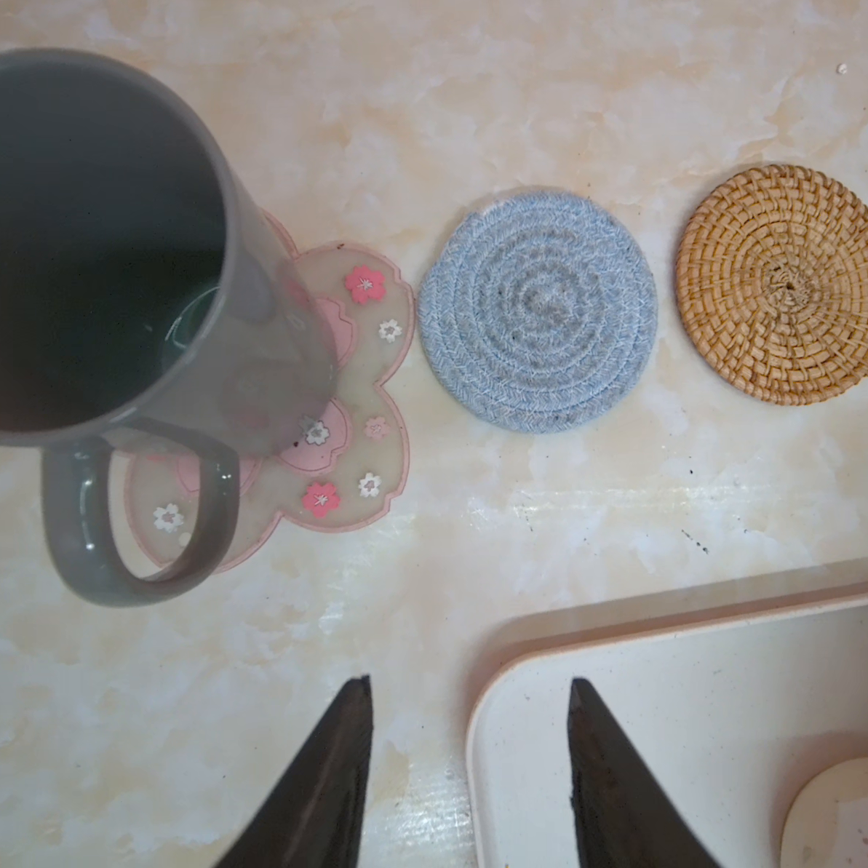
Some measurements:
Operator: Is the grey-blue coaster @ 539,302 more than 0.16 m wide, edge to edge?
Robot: No.
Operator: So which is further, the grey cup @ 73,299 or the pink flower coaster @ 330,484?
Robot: The pink flower coaster.
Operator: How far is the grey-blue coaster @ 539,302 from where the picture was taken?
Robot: 0.220 m.
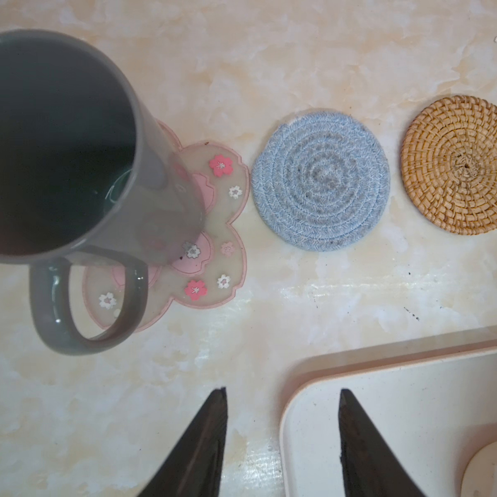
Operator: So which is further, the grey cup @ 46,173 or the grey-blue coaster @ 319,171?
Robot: The grey-blue coaster.
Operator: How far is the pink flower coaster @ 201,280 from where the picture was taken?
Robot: 0.209 m.
